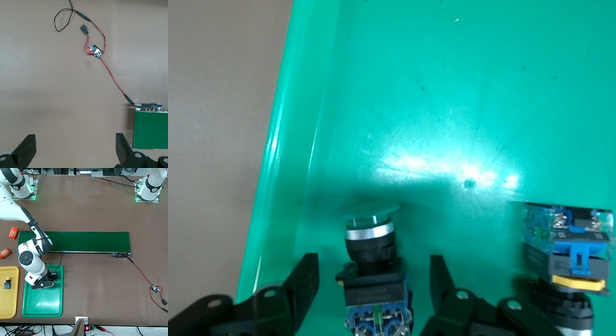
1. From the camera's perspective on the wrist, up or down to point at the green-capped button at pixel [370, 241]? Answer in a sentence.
The answer is up.
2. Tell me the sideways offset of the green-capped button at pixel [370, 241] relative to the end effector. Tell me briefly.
Should be 0.2 cm to the left.
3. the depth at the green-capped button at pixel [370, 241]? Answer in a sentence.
It's 14.7 cm away.
